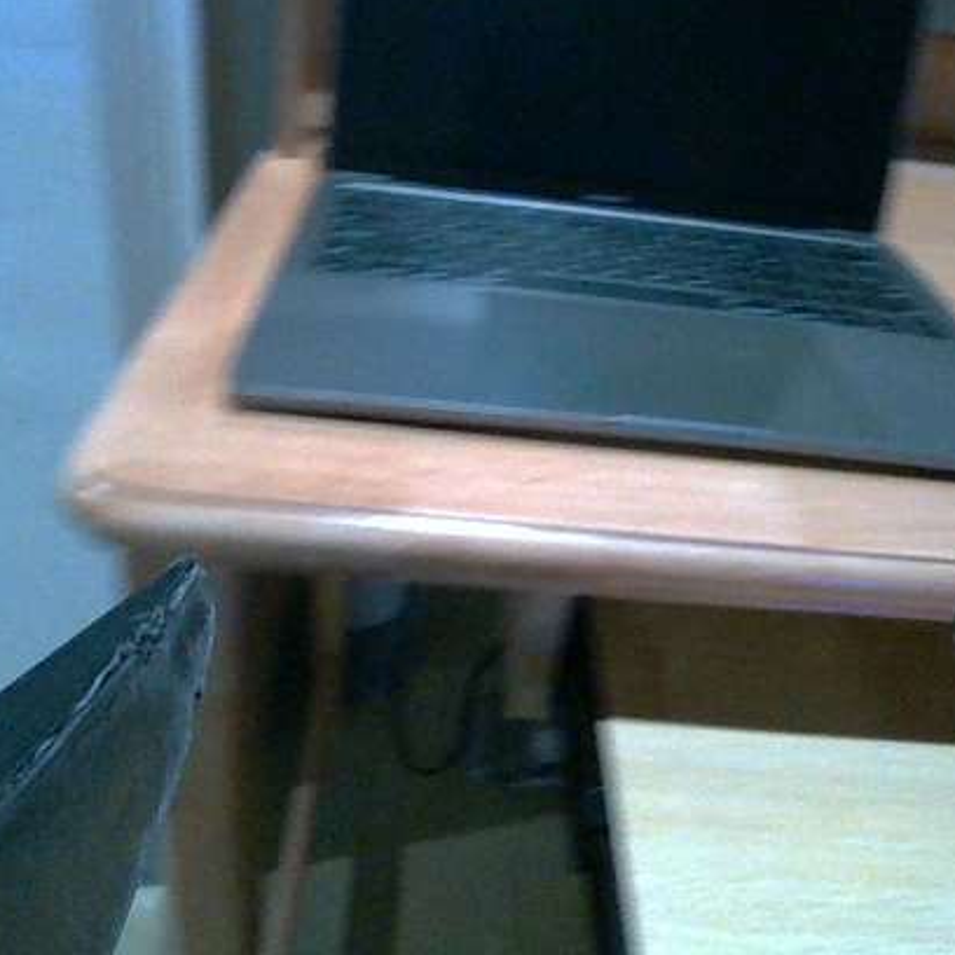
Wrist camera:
- Give the horizontal offset in the image from the fingertips to the laptop at (633,289). Reply in plain English.
- 4.8 centimetres right, roughly.
- What's the remaining forward stroke to the laptop at (633,289)? Reply in plain English.
- Around 29.8 centimetres forward.
